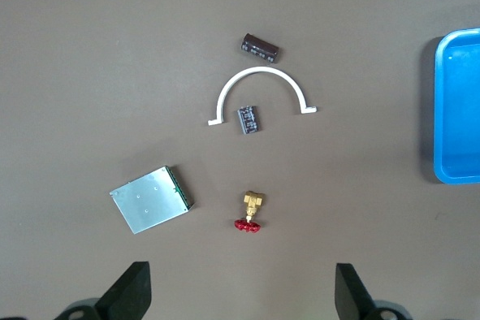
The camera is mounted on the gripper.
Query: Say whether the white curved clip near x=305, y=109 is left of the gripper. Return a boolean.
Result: false
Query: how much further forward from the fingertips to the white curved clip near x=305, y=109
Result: 0.409m
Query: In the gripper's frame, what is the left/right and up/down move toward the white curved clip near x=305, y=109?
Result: right: 0.087m and up: 0.119m
